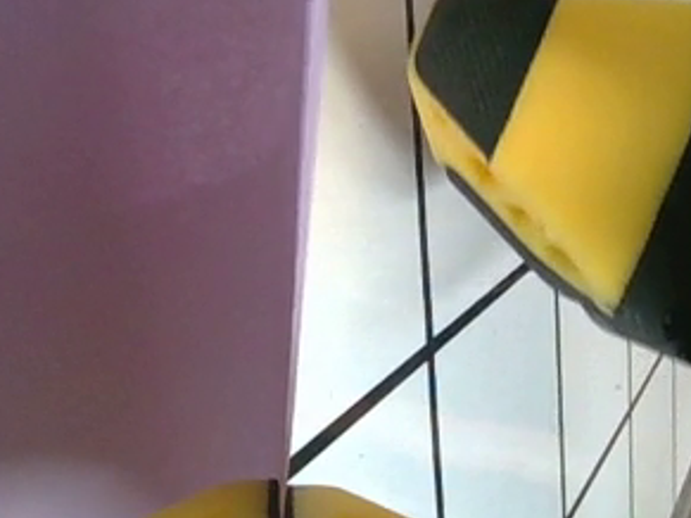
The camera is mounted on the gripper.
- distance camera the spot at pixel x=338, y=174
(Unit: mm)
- 181 millimetres
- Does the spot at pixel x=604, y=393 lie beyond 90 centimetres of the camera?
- No
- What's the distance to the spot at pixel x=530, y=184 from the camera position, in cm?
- 15.9 centimetres
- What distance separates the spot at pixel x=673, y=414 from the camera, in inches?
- 20.1 inches
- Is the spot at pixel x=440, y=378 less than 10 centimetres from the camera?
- No
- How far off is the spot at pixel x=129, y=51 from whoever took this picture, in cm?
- 12.5 centimetres
